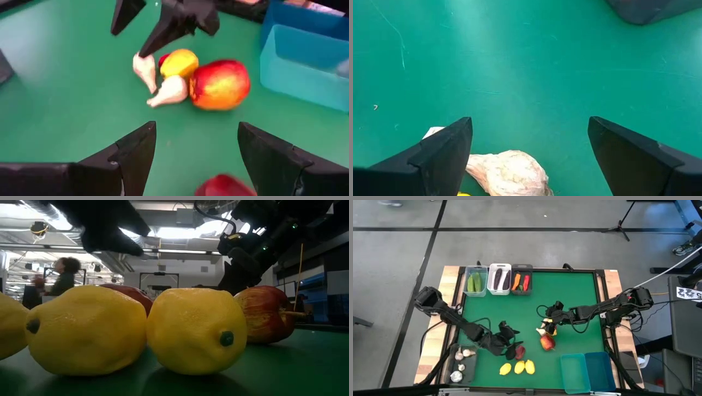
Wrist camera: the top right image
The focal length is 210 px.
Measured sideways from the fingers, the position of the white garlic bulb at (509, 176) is 0.4 in to the left.
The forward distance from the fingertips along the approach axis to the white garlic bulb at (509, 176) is 0.5 in.
